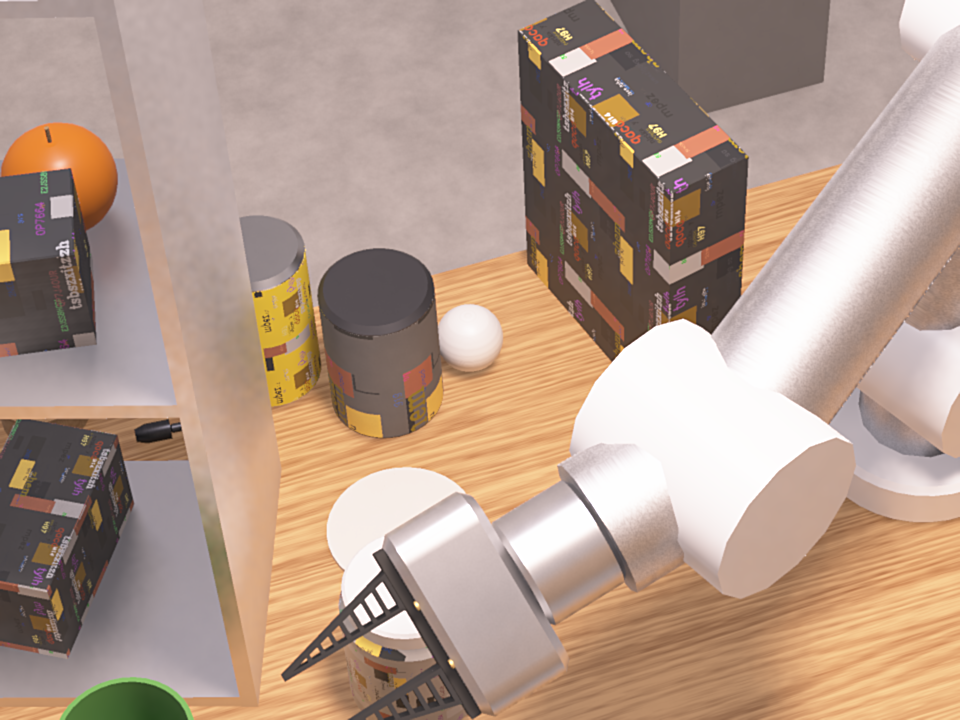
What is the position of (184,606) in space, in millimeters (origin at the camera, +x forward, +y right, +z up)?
(1528, -182, -152)

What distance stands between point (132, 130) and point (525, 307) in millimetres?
598

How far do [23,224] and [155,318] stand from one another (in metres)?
0.091

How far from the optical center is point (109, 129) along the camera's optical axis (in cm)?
306.9

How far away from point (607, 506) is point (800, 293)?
15.2 centimetres

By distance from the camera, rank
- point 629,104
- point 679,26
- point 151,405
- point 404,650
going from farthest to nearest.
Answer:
point 679,26
point 629,104
point 404,650
point 151,405

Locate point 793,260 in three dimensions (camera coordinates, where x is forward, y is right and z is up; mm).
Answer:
(1288, 163, 52)

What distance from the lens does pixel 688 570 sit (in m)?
1.541

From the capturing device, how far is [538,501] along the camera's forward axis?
49.40 inches

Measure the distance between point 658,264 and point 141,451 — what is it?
36.7 centimetres

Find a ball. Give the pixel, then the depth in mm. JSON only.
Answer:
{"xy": [470, 337], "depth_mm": 1621}

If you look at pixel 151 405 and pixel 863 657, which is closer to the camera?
pixel 151 405

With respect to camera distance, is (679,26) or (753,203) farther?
(679,26)

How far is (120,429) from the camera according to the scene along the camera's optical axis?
1.635 metres

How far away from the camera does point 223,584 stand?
54.89 inches

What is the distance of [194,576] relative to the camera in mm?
1542

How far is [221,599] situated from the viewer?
140.5cm

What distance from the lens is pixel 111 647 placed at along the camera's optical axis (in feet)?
4.955
